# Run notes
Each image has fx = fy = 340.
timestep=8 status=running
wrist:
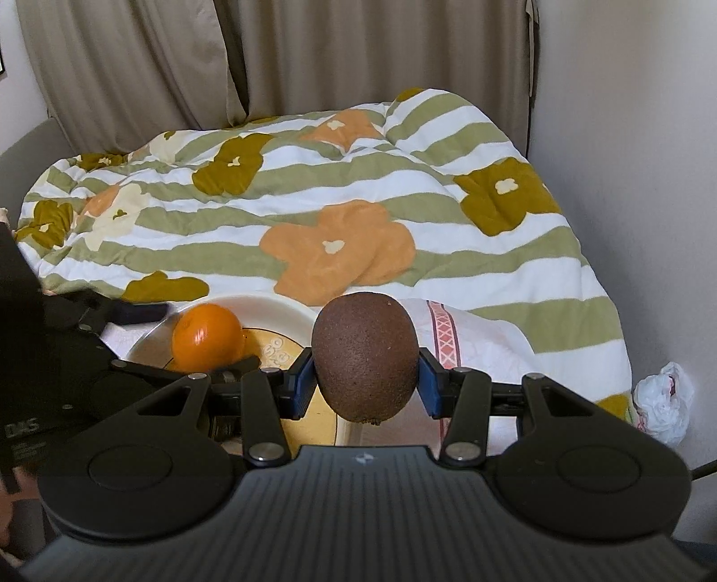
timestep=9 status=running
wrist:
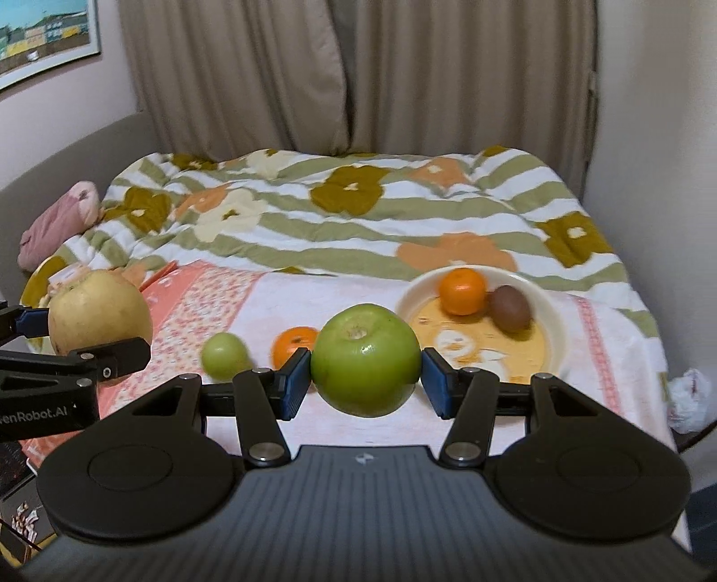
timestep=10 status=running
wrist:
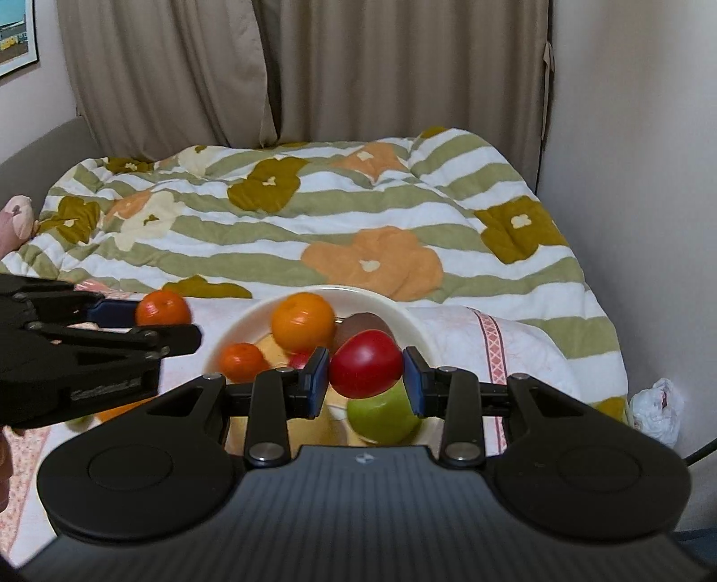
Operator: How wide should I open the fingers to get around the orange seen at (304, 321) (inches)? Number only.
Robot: 2.3
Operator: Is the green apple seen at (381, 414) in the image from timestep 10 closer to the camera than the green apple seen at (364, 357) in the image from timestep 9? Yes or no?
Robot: No
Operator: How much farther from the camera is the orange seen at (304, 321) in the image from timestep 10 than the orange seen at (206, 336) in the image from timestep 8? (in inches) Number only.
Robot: 2.5
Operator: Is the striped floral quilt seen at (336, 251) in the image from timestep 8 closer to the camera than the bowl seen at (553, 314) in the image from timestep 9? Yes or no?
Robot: No
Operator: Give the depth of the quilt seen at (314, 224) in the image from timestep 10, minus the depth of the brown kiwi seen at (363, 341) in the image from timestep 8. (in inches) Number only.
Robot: 26.1
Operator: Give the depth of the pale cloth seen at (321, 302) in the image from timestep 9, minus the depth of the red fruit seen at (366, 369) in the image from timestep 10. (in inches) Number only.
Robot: 11.6
